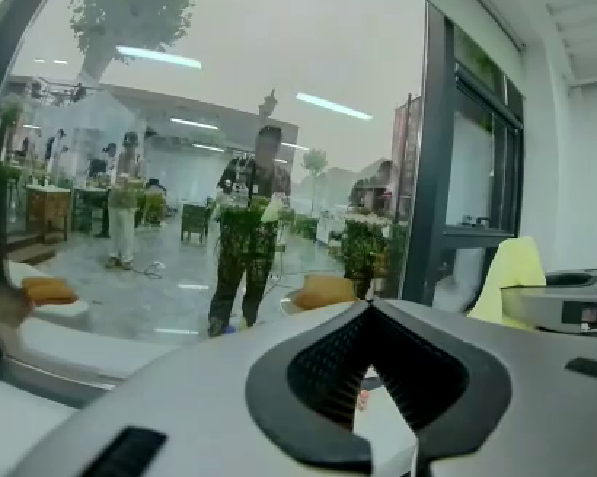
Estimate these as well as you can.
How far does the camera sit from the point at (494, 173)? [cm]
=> Somewhere near 88.9 centimeters.
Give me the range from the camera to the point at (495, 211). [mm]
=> It's 942 millimeters away.
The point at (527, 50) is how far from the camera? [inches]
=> 24.7 inches or so.
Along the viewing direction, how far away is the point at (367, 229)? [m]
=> Around 0.857 meters.
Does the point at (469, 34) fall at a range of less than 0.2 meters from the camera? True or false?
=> false
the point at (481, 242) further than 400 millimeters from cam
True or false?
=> true
